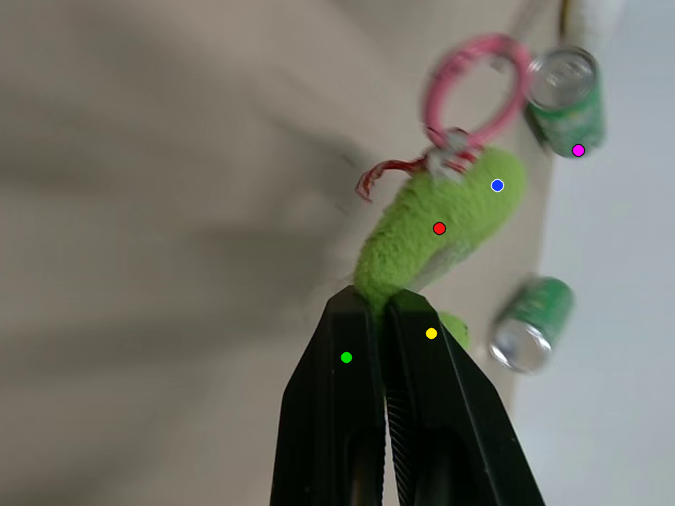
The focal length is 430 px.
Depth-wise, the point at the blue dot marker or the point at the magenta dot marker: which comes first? the point at the blue dot marker
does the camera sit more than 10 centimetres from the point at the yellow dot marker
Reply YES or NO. NO
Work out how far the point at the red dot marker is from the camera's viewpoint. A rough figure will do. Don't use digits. nine centimetres
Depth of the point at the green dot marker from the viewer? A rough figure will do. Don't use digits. seven centimetres
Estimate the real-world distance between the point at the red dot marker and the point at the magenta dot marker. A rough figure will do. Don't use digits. forty centimetres
